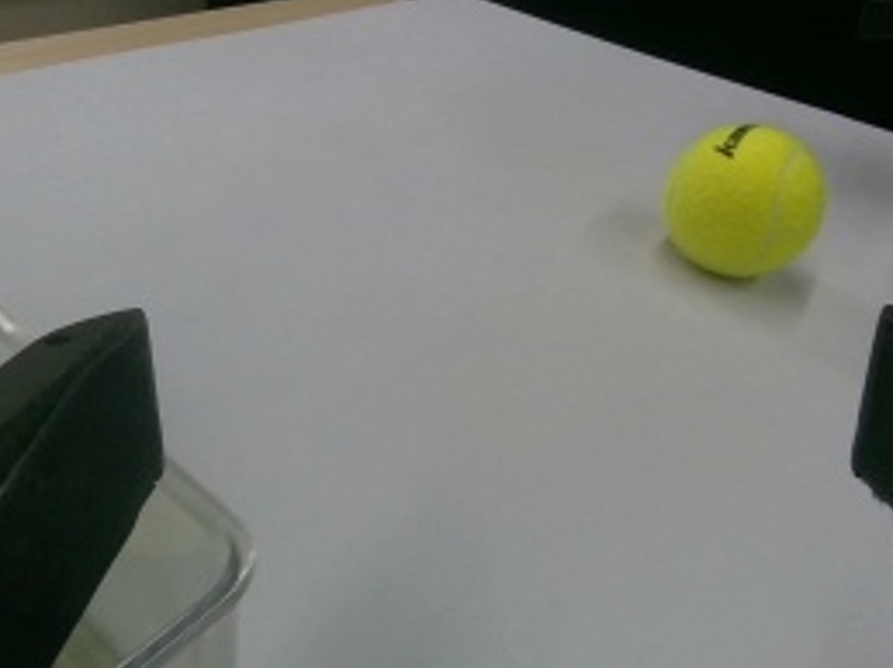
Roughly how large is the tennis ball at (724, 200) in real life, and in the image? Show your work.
True size ≈ 6.2 cm
Edge pixels: (666, 200), (825, 200)
Size in pixels = 825 − 666 = 159 px
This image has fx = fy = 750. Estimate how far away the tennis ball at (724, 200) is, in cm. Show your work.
Depth = focal length × true size ÷ size in pixels = 750 × 6.2 ÷ 159 = 29.2 cm
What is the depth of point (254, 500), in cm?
20.4
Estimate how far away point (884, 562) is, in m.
0.219
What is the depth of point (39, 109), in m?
0.372
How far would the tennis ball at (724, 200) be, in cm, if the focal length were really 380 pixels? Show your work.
Depth = focal length × true size ÷ size in pixels = 380 × 6.2 ÷ 159 = 14.8 cm
